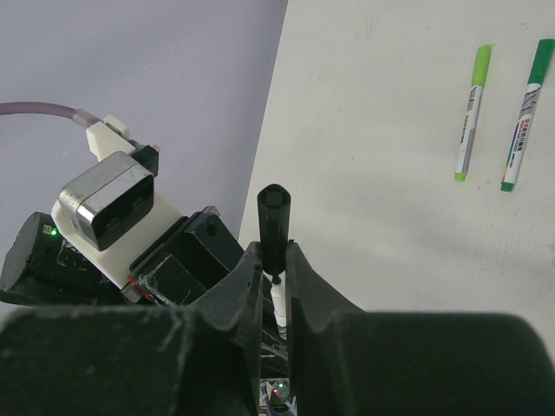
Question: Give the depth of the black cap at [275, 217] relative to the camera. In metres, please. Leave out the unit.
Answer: 0.126

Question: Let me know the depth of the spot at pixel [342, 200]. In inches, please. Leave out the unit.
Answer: 19.4

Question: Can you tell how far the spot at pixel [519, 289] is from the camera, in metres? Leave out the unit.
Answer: 0.295

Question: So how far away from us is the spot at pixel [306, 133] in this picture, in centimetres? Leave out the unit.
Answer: 59.3

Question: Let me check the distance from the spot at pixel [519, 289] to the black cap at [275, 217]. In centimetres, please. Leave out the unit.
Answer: 28.1

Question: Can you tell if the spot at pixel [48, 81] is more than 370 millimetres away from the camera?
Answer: yes

